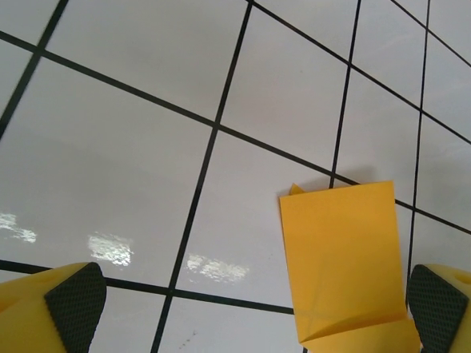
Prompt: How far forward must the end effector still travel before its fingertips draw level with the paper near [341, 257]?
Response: 10.4 centimeters along the approach axis.

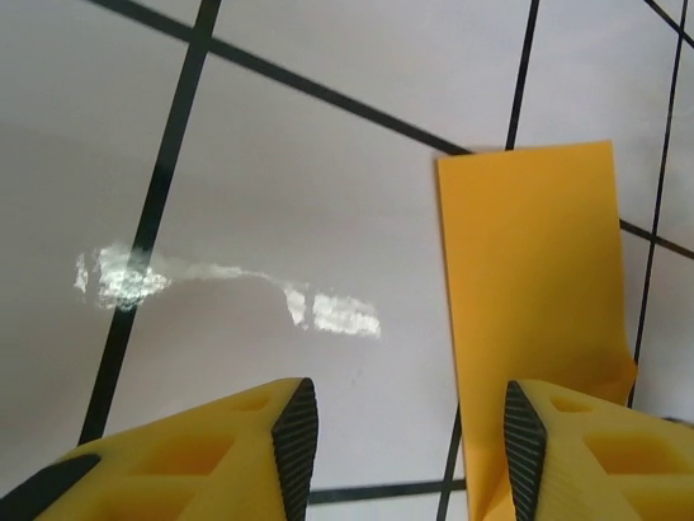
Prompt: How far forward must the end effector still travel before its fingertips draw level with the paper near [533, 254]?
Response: 8.3 centimeters along the approach axis.

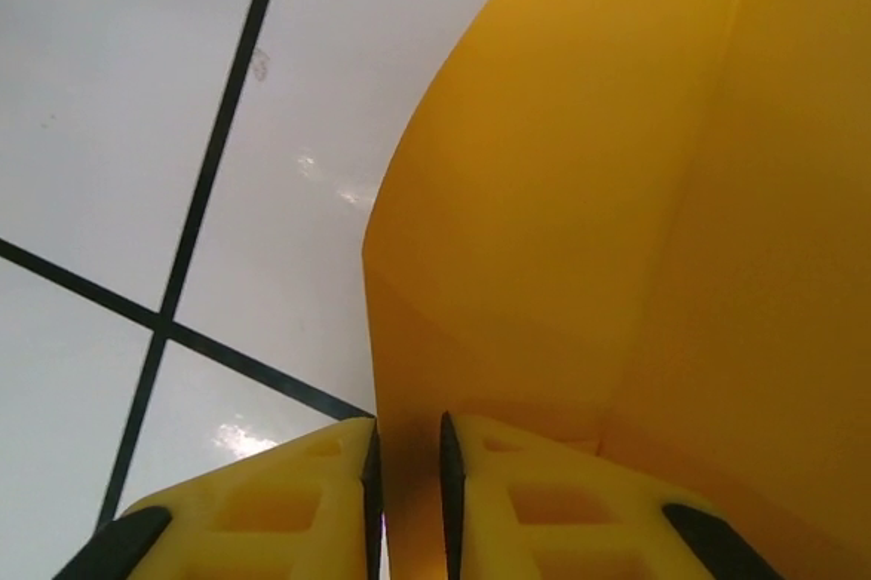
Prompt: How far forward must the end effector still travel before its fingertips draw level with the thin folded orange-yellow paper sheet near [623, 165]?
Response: 1.8 centimeters along the approach axis.

